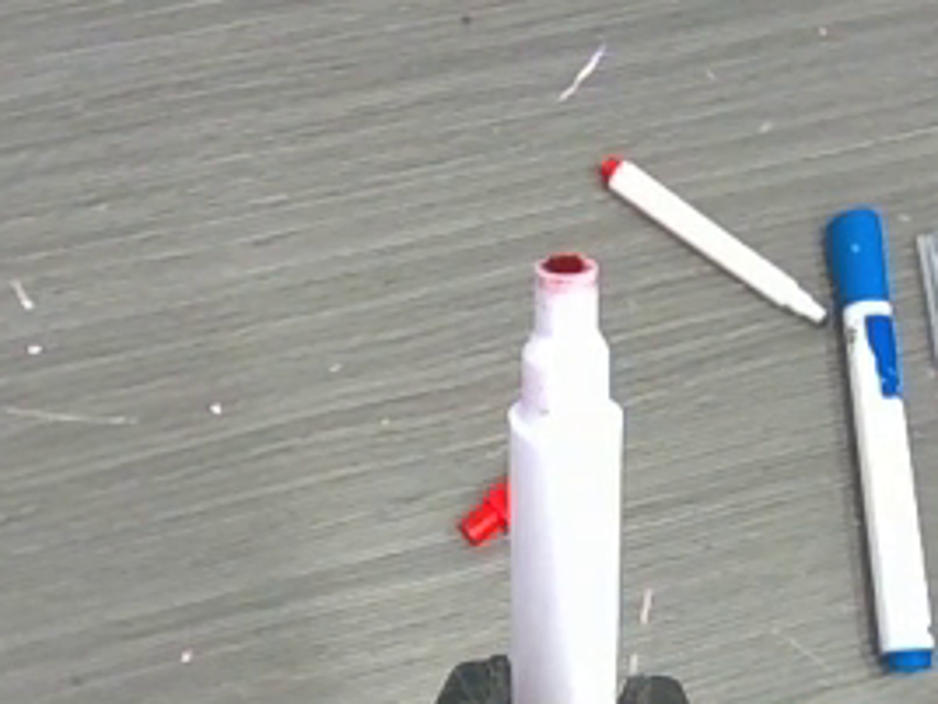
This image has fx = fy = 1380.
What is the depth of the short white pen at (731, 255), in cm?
43.0
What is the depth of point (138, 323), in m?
0.404
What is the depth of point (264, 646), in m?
0.386
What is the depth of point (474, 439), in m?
0.407
